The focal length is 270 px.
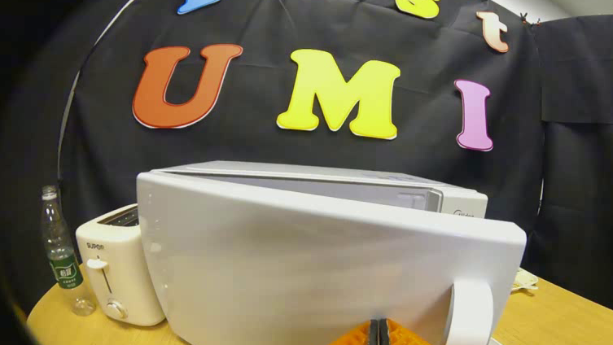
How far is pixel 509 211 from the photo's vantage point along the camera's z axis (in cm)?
72.3

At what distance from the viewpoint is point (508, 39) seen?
766 mm

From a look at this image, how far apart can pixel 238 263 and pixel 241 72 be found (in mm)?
649

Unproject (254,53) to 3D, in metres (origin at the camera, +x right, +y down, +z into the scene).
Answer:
(-0.174, -0.385, 0.673)

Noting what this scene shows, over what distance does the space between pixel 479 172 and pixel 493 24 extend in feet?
2.664

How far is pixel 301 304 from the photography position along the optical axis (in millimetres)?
143

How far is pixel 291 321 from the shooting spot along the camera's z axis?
5.78 inches

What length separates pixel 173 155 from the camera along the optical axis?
630 mm

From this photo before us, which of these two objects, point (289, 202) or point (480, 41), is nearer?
point (289, 202)

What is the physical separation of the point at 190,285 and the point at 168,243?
0.041 m

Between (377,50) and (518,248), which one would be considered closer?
(518,248)

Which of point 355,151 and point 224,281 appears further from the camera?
point 355,151

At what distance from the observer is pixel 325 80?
2.279 feet

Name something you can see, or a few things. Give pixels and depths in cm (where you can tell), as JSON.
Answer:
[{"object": "plastic bottle", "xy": [61, 253]}, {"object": "white microwave", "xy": [324, 176]}, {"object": "curved white handle", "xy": [469, 322], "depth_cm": 8.7}, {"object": "white toaster", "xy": [112, 269]}]

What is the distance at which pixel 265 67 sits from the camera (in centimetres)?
67.6

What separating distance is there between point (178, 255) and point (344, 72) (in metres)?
0.684

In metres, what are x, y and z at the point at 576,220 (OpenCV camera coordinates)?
(0.977, 0.168, 0.554)

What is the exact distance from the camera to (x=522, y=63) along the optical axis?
2.491ft
